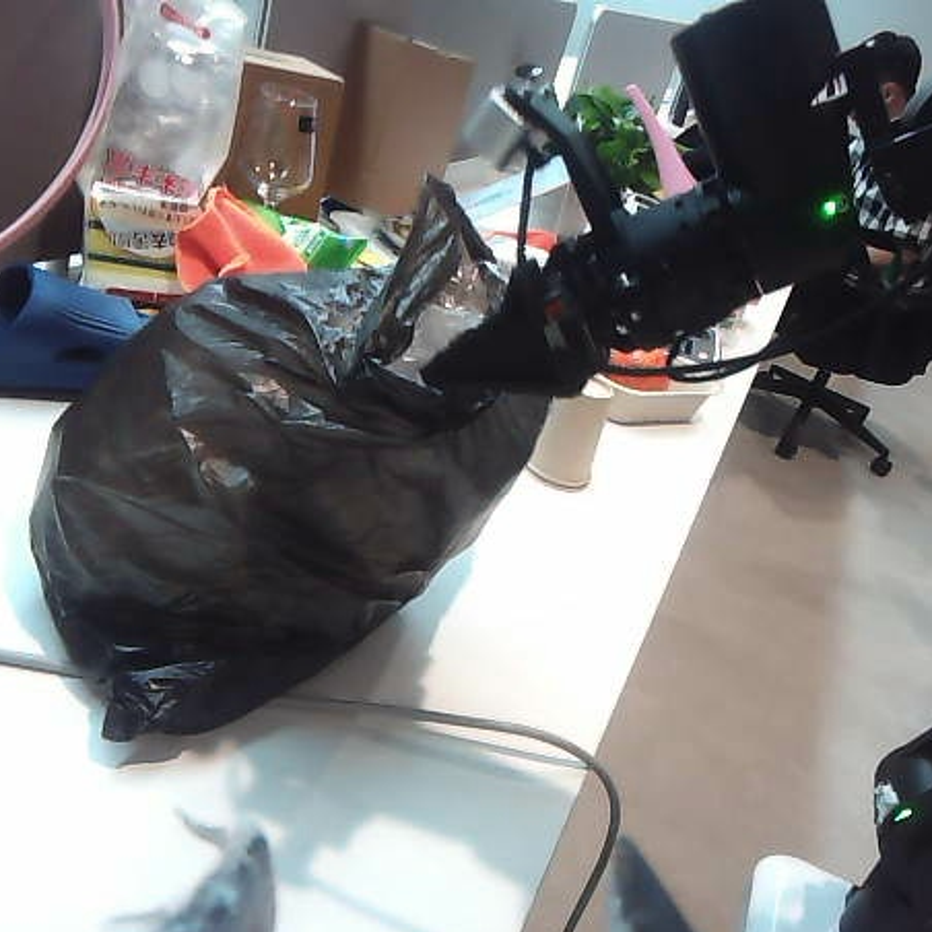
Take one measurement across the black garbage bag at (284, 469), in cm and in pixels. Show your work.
Actual size: about 22.9 cm
Edge pixels: (201, 288), (362, 637)
Size in the image = sqrt((362 - 201)^2 + (637 - 288)^2) = 384 px
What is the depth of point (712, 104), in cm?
37.1
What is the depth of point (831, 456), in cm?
320.3
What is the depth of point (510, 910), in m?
0.509
